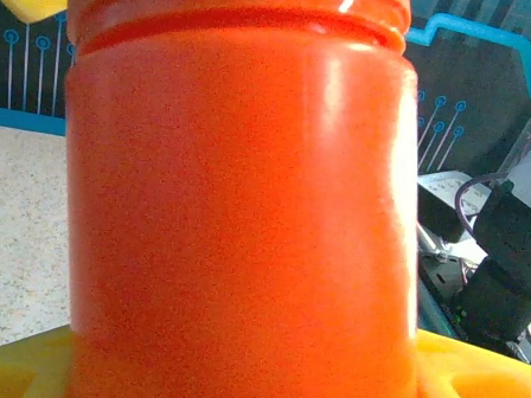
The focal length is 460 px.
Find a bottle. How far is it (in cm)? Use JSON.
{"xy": [238, 192], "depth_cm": 5.0}
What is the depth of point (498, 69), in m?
0.666
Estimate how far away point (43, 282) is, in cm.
36.8
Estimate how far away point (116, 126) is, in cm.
5.3
